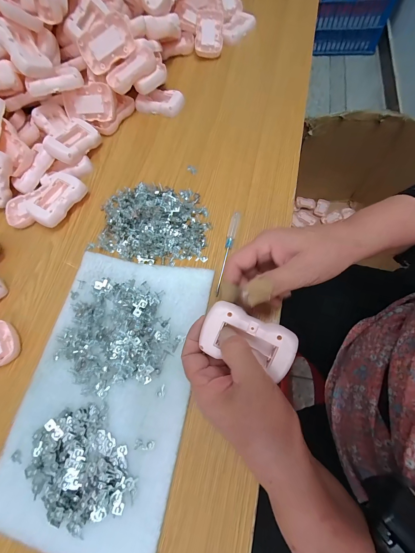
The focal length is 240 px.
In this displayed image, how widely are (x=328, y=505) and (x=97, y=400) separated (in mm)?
232

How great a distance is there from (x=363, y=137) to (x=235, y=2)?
0.575m

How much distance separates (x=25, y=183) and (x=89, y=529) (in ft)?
1.499

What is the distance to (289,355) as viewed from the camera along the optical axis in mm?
211

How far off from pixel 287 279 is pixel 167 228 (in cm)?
18.9

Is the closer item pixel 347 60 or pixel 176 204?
pixel 176 204

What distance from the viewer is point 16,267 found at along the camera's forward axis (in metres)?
0.358

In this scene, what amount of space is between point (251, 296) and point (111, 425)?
206 mm

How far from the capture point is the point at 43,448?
0.844 feet

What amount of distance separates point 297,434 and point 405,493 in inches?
4.05

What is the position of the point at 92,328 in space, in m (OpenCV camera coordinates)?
(-0.141, 0.064, 0.297)

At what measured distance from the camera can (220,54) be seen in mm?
490

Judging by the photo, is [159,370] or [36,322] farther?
[36,322]

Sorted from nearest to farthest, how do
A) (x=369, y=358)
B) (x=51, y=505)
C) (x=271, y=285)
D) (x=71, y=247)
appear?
(x=271, y=285) < (x=51, y=505) < (x=369, y=358) < (x=71, y=247)

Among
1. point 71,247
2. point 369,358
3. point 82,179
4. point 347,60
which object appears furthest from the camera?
point 347,60

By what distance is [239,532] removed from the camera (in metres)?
0.226

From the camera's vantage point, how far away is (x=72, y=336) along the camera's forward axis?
0.977 ft

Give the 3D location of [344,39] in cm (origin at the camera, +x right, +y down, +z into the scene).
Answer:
(79.4, -137.1, 140.6)

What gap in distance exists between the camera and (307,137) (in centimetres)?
85.8

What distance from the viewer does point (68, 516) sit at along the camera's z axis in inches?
9.20

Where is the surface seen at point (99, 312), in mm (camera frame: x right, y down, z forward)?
(-135, 45, 303)

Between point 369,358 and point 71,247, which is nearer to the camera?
point 369,358

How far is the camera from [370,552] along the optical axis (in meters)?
0.170
